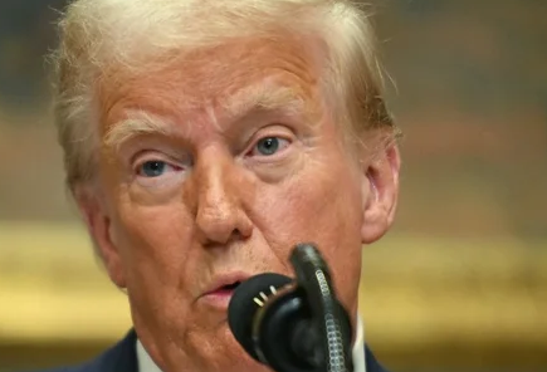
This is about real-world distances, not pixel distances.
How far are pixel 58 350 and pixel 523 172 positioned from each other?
179cm

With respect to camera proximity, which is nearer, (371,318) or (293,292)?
(293,292)

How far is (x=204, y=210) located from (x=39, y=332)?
155 inches

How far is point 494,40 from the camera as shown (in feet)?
33.9

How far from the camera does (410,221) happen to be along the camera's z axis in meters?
10.1

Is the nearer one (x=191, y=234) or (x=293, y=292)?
(x=293, y=292)

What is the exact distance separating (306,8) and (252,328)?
1.65 metres

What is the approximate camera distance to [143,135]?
585 centimetres

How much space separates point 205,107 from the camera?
5.77m

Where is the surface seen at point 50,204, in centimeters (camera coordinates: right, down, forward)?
(-71, 6, 989)

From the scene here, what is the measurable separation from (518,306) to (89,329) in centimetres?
142

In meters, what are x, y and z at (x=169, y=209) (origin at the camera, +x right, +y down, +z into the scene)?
(-0.20, 0.04, 5.81)

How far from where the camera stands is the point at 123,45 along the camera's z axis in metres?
5.99

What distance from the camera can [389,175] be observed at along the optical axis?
21.1 feet

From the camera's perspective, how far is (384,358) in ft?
32.1

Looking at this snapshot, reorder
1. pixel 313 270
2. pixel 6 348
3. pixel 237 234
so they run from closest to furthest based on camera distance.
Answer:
pixel 313 270 < pixel 237 234 < pixel 6 348

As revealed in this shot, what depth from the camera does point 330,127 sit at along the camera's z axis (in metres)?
6.03

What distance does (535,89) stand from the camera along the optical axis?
10398 mm

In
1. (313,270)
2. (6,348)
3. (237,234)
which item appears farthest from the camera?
(6,348)

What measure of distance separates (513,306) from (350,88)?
3.86 m

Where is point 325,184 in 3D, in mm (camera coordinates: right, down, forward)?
(98, -4, 5894)

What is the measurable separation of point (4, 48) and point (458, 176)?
1.56 meters

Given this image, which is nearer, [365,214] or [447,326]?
[365,214]
